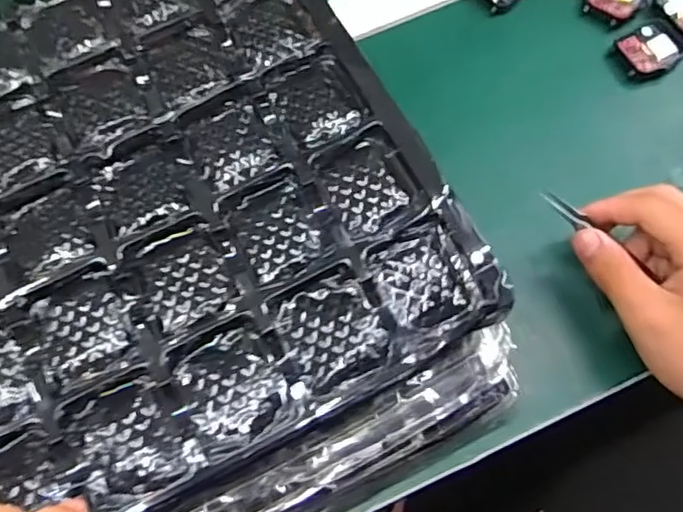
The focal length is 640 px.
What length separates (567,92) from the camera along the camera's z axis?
458 mm

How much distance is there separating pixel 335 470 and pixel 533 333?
0.174 metres

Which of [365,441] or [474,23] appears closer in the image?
[365,441]

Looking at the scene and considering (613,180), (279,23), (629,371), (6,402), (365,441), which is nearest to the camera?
(6,402)

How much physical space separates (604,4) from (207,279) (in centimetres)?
36.1

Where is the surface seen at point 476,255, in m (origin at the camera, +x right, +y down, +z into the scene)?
(0.062, 0.000, 0.293)

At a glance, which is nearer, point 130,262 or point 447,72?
point 130,262

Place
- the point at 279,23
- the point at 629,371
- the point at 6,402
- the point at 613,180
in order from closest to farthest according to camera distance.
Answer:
the point at 6,402 → the point at 279,23 → the point at 629,371 → the point at 613,180

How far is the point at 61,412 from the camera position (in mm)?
278

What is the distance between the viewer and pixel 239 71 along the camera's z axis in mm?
341

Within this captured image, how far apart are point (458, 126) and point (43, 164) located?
0.295 metres

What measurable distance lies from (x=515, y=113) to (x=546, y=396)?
0.672ft

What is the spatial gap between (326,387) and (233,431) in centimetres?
4.4

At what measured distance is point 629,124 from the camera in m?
0.452

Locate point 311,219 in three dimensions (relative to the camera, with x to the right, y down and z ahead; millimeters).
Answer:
(-15, -18, 311)

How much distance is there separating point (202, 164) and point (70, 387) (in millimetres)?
123

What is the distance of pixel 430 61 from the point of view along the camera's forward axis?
1.616 feet

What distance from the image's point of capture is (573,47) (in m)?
0.464

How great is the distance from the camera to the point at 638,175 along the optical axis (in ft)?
1.468

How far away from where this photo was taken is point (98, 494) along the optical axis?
27.1 cm

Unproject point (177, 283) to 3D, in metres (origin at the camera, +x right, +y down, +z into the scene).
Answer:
(-0.078, 0.013, 0.302)

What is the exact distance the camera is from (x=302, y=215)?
0.312m

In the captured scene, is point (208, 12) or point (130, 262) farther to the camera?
point (208, 12)
